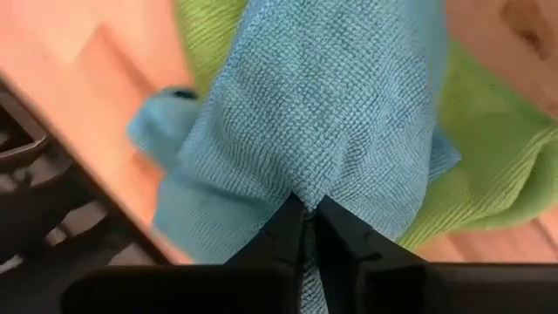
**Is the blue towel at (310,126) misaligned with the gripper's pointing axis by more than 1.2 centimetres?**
Yes

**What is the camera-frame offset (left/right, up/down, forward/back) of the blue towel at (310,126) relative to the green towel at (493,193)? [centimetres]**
Left 8.4 centimetres, then up 2.8 centimetres, then back 2.3 centimetres

